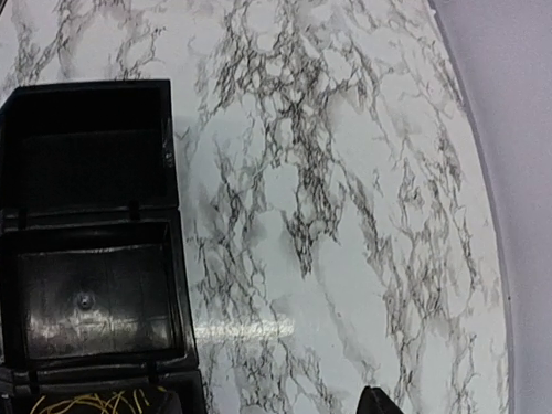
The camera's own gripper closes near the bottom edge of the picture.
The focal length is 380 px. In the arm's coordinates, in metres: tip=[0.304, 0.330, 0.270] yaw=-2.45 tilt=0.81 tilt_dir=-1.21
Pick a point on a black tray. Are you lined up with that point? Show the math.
Black tray: pixel (80, 148)
Going straight down, the gripper lands at: (190, 360)
Gap right in the picture: about -0.113 m
Gap up in the picture: about 0.191 m
Picture right, in the arm's axes = (cos(yaw), sin(yaw)) = (cos(-2.45), sin(-2.45)) = (-0.770, -0.638)
Picture up, in the arm's axes = (-sin(yaw), cos(yaw)) = (0.638, -0.770)
Move = gap right * picture right + gap up * picture up = -0.113 * (-0.770, -0.638) + 0.191 * (0.638, -0.770) = (0.209, -0.075) m
Target = tip + move = (0.304, 0.330) + (0.209, -0.075) = (0.513, 0.255) m
Length of the move = sqrt(0.209^2 + (-0.075)^2) = 0.222 m
Lined up (within 0.02 m)? 0.222 >= 0.02, so no
